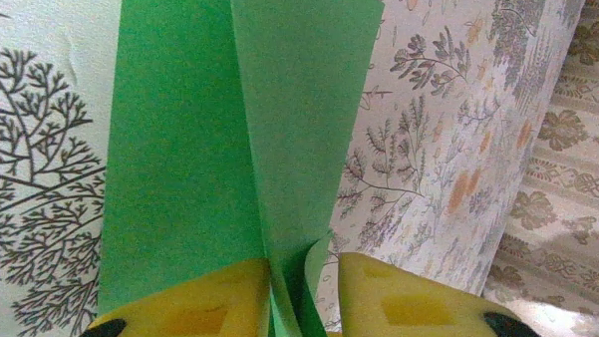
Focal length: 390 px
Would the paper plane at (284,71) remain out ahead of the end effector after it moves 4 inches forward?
no

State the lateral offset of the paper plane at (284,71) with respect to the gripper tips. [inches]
left 0.2

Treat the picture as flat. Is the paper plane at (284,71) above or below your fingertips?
above

